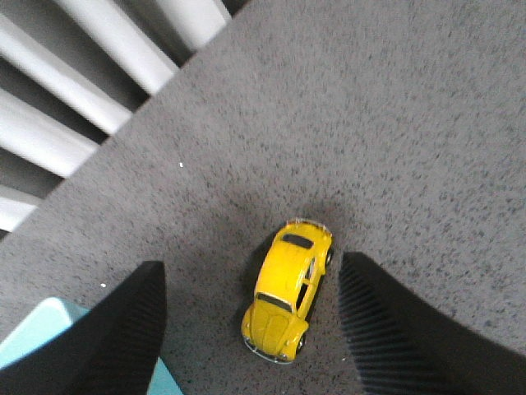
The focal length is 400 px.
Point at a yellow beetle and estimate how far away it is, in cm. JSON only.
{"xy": [274, 325], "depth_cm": 31.9}
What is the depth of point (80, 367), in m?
0.068
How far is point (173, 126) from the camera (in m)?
0.485
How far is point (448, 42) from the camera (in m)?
0.399
